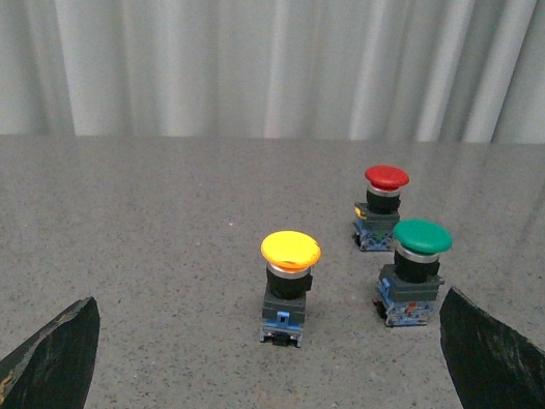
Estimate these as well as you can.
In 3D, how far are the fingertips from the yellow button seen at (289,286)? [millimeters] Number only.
169

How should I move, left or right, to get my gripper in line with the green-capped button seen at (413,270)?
right

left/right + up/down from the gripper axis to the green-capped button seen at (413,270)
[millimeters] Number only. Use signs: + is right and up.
(121, -106)

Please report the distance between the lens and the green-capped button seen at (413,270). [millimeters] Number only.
285

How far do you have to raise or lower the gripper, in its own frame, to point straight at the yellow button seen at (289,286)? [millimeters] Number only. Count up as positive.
-103

